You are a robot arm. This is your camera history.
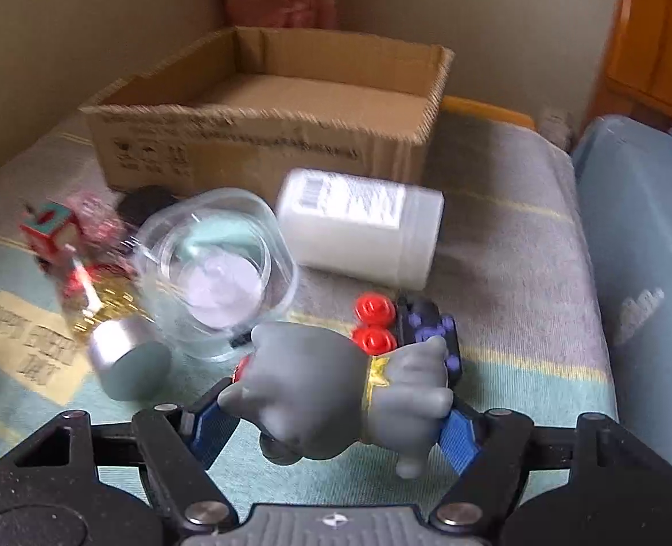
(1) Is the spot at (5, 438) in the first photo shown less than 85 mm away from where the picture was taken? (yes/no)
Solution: No.
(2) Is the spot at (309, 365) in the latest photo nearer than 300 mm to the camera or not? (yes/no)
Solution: Yes.
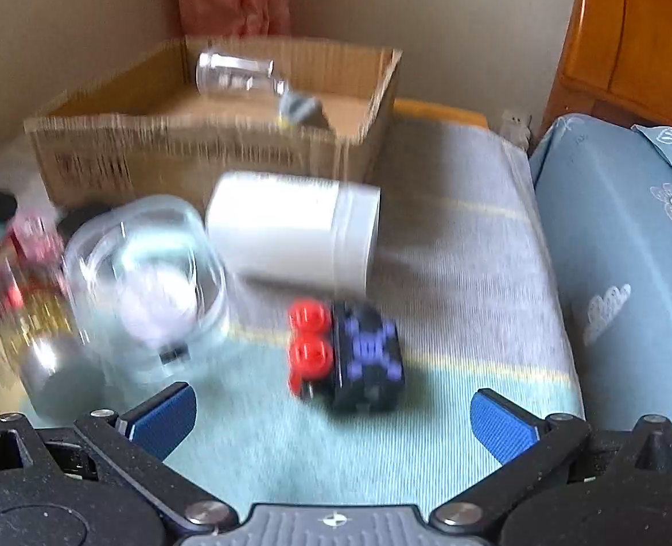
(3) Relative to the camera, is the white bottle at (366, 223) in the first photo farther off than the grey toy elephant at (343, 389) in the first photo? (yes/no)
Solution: Yes.
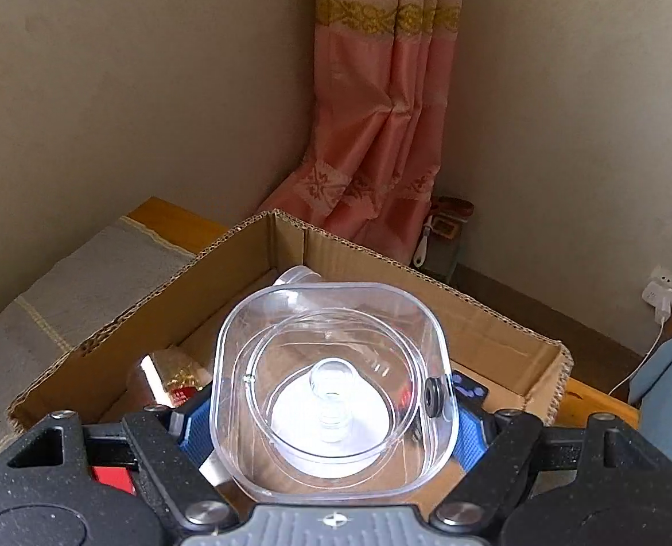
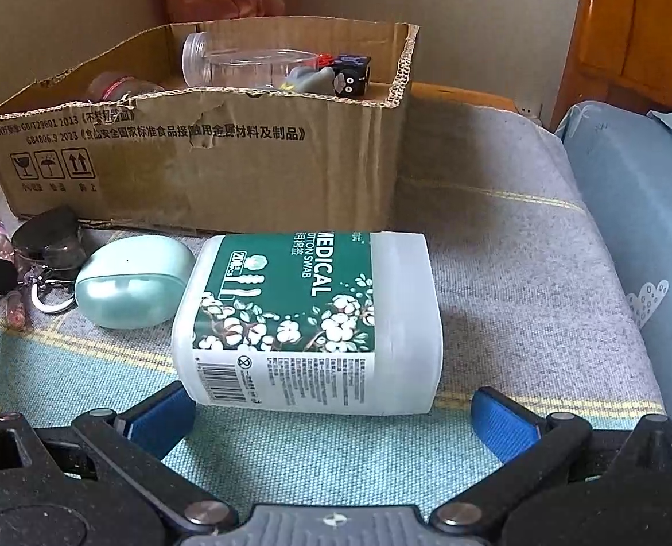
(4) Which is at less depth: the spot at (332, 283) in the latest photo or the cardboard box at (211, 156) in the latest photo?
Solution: The spot at (332, 283) in the latest photo.
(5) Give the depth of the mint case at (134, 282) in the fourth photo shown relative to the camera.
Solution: Approximately 164 mm.
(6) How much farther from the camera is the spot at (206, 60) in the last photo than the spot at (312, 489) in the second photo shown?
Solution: 159 mm.
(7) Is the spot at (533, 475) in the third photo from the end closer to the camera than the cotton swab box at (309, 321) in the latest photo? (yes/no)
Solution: Yes.
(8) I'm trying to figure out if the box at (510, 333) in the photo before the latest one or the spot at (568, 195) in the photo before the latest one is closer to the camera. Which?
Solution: The box at (510, 333) in the photo before the latest one.
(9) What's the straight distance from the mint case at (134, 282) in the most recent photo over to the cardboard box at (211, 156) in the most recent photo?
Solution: Approximately 64 mm.
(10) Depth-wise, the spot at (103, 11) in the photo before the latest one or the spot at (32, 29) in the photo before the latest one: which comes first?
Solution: The spot at (32, 29) in the photo before the latest one.
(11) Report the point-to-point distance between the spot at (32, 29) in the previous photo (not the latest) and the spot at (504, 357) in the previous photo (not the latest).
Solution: Approximately 504 mm.
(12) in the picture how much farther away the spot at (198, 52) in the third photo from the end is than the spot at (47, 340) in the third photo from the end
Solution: Approximately 265 mm.
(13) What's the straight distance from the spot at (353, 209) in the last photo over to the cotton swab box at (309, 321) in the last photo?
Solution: Approximately 78 mm.
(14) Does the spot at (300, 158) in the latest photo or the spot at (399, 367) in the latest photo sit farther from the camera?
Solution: The spot at (300, 158) in the latest photo.
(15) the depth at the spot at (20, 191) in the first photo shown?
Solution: Approximately 321 mm.
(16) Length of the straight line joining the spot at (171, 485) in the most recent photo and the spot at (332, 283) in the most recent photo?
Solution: Approximately 84 mm.
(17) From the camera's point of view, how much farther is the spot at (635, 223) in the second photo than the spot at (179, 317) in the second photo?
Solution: Approximately 343 mm.
